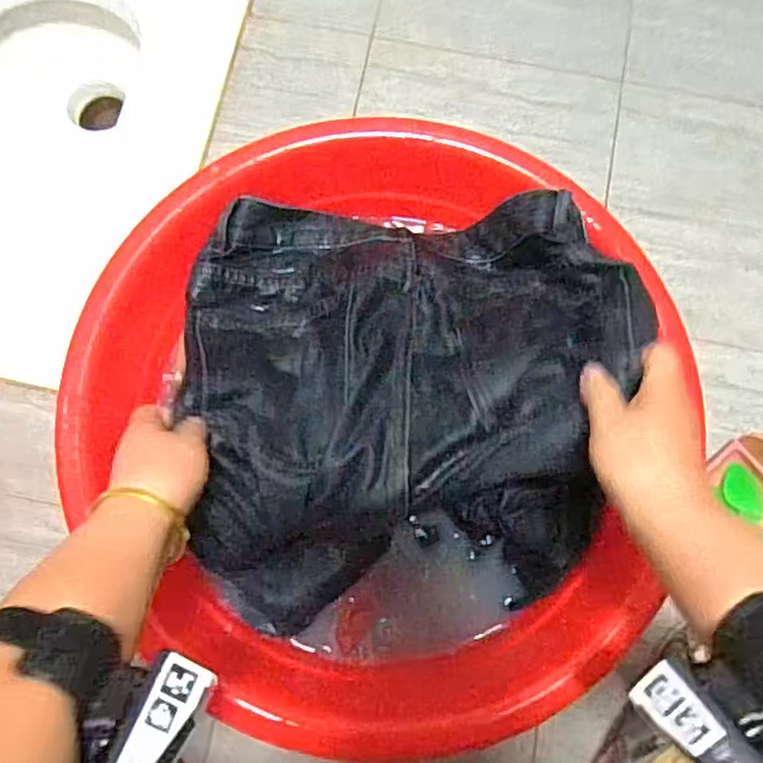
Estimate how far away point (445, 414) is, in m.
0.436
